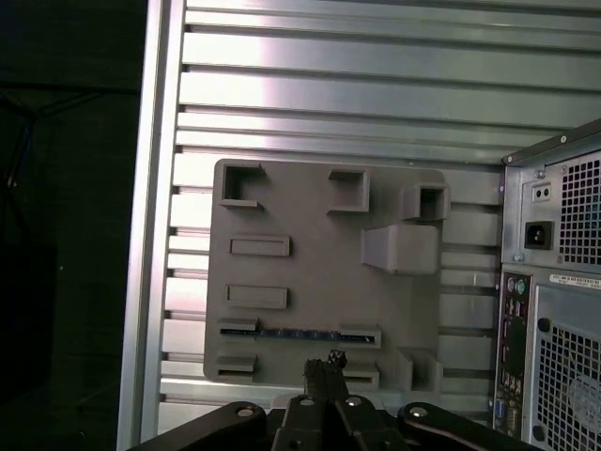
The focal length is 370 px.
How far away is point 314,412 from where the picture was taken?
0.107 metres

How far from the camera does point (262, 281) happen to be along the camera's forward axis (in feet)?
1.138

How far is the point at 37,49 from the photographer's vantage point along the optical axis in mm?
1188

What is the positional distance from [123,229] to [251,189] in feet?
3.166

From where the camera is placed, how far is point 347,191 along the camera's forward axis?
348 millimetres

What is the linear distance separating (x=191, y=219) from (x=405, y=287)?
8.39 inches

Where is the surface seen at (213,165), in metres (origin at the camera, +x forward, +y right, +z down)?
(0.357, -0.083, -0.061)

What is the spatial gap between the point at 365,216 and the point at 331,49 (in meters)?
0.166

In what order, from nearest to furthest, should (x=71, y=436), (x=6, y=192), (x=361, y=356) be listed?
(x=361, y=356) → (x=6, y=192) → (x=71, y=436)

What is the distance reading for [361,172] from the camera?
1.030 feet

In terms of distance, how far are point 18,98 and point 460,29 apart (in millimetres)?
1272

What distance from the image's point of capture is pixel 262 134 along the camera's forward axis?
358mm

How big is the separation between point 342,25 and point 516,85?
0.180 metres

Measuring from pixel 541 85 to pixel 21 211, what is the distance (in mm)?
1401

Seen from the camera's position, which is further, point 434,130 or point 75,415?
point 75,415

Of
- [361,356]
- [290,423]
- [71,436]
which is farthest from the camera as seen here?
[71,436]

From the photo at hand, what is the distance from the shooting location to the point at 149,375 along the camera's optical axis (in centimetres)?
35.3

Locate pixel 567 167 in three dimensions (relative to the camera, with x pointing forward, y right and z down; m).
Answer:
(0.286, 0.208, -0.048)

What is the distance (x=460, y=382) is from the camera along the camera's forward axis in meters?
0.351

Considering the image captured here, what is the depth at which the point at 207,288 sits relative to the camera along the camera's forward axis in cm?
35.3

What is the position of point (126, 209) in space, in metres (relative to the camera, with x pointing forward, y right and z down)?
(1.169, -0.551, -0.064)

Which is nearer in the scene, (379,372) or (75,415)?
(379,372)
